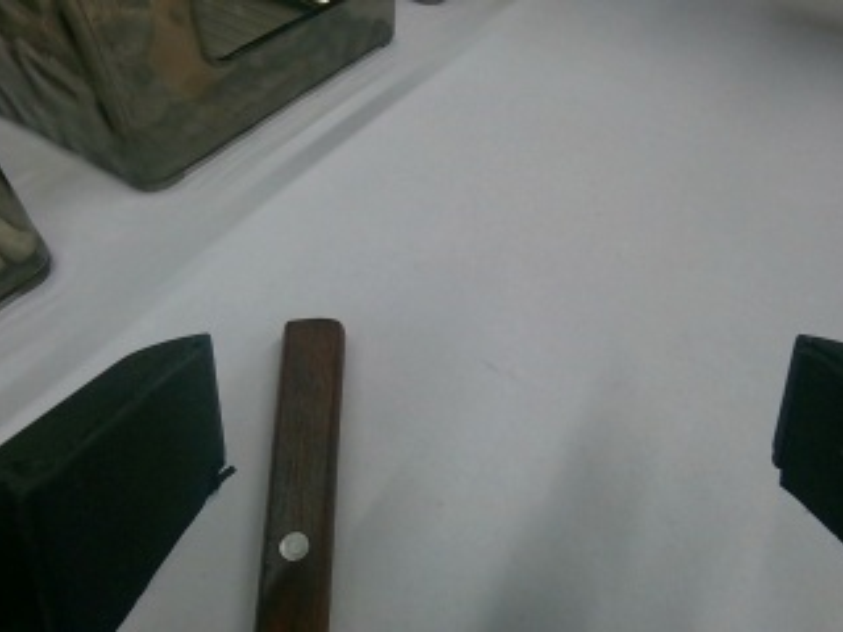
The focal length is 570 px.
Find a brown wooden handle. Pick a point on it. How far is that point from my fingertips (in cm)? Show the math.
Where the fingertips would meet: pixel (494, 353), depth ≈ 11.4 cm
Brown wooden handle: pixel (296, 580), depth ≈ 11.3 cm
Forward = object depth - fingertip depth = 11.3 - 11.4 = -0.1 cm
Right of the fingertips ≈ -3.9 cm
Down from the fingertips ≈ 4.5 cm
Distance = √(forward² + right² + down²) = √((-0.1)² + (-3.9)² + 4.5²) = 6.0 cm
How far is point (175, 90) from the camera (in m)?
0.180
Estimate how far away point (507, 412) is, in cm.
15.4
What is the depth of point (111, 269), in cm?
17.2
